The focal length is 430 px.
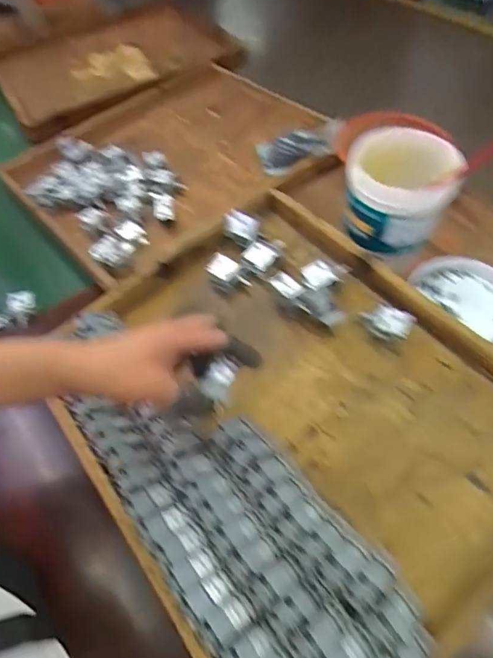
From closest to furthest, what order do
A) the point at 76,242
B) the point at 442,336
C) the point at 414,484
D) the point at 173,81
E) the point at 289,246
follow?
the point at 414,484 < the point at 442,336 < the point at 289,246 < the point at 76,242 < the point at 173,81

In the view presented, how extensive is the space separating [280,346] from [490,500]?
252 mm

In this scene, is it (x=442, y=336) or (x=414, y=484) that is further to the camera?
(x=442, y=336)

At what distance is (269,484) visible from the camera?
378 millimetres

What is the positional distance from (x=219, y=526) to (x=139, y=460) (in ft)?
0.364

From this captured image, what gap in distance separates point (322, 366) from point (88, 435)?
26.1 cm

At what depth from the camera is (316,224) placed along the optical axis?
0.540 metres

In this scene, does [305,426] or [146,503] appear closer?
[146,503]

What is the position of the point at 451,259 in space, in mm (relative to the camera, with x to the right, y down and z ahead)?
(251, -85, 532)

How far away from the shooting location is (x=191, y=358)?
42.3cm

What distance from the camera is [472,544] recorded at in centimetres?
37.8

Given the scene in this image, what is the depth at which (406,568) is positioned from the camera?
0.382 meters

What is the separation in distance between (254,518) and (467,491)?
19.9 cm

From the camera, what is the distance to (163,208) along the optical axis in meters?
0.622

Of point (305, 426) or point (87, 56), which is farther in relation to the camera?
point (87, 56)

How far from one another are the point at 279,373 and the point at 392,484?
0.526ft

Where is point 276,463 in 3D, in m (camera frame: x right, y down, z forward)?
(0.028, 0.126, 0.400)

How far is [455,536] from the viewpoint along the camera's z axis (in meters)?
0.385

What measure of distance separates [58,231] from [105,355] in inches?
15.33

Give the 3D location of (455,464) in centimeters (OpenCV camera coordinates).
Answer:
(19.9, 13.0, 41.2)

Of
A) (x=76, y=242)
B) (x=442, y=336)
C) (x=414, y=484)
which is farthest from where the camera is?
(x=76, y=242)

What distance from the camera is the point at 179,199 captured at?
689mm

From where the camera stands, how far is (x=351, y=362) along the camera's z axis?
48.0cm
